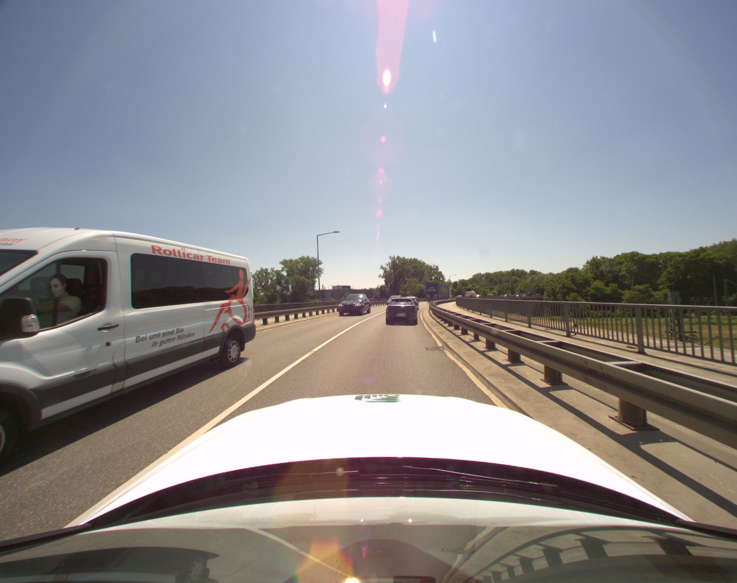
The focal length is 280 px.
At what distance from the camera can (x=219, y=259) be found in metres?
5.52

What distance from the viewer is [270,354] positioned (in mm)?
7249

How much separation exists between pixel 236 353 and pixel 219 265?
2045 mm

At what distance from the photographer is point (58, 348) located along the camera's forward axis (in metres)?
2.80

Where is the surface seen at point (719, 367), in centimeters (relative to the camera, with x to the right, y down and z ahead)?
(575, 127, 459)

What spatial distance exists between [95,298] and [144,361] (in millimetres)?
1123

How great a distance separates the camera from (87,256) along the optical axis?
3350 mm

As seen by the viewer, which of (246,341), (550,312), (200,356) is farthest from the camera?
(550,312)

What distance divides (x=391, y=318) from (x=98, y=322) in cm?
1185

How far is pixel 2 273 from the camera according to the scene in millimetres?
3442

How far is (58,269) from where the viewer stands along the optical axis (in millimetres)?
3341

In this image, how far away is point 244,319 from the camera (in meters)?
6.37

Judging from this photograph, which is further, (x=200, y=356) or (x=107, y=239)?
(x=200, y=356)

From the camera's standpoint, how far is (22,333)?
2559mm

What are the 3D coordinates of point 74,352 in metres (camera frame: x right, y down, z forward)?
(-3.17, 0.65, 2.92)

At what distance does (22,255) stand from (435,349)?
7.77 m

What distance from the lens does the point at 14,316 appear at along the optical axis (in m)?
2.56

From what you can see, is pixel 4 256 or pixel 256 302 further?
pixel 256 302

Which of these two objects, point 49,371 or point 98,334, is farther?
point 98,334

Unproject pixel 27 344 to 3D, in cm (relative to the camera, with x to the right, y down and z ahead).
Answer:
(-323, 50, 258)

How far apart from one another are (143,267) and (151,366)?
1.37m

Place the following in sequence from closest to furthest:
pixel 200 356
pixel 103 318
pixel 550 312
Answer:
1. pixel 103 318
2. pixel 200 356
3. pixel 550 312

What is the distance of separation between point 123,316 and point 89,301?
70 centimetres
